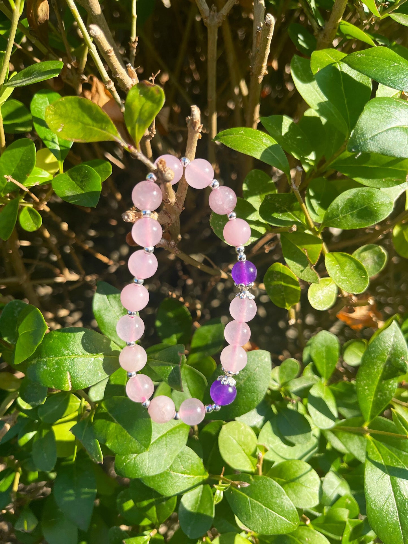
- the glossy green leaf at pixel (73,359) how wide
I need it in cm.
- 1.7 cm.
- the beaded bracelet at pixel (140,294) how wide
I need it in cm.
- 3.9 cm.
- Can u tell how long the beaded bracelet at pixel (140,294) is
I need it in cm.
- 7.7 cm.
